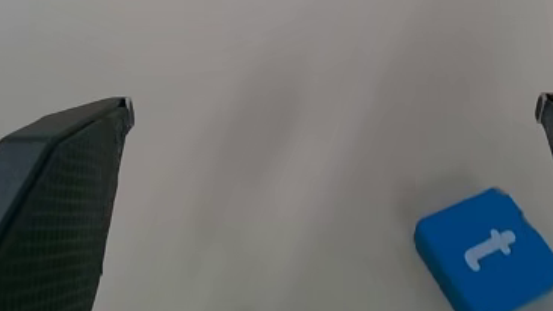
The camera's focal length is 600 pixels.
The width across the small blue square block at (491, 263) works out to 3 cm.
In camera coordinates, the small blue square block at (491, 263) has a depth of 16 cm.
